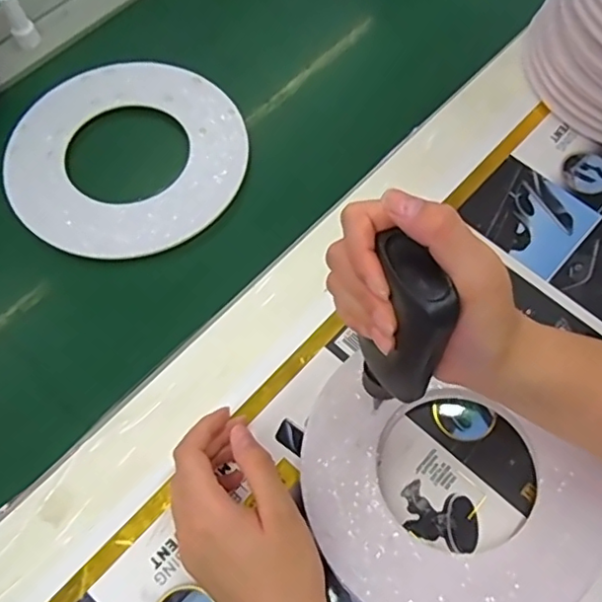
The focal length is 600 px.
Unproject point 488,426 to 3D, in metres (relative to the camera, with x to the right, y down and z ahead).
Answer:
(0.128, 0.086, 0.402)

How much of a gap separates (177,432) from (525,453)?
0.238m

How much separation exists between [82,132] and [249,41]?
0.832 feet

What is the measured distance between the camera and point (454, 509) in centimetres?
38.0

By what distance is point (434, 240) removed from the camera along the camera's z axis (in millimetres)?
251

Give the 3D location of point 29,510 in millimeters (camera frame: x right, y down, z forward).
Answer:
(-174, 135, 387)

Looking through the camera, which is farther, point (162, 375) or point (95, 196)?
point (95, 196)

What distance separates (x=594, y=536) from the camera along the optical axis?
1.187 feet

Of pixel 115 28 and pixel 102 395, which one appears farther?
pixel 115 28

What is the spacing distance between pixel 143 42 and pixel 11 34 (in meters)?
0.124

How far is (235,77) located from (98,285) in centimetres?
32.6

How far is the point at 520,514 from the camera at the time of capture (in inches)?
14.84

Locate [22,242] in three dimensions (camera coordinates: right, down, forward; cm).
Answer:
(-22.9, -4.8, 50.5)

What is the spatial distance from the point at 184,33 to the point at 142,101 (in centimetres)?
15.9

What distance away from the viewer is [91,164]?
1.670ft

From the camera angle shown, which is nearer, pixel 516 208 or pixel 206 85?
pixel 516 208

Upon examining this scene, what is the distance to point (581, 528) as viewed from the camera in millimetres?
362

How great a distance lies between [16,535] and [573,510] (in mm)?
352

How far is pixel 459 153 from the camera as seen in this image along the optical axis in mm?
504

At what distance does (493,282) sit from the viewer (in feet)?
0.830

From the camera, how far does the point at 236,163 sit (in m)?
0.502

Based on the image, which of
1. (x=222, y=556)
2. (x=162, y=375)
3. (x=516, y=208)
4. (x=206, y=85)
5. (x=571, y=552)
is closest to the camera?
(x=222, y=556)

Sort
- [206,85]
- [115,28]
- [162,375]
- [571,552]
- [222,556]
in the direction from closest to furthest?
[222,556]
[571,552]
[162,375]
[206,85]
[115,28]
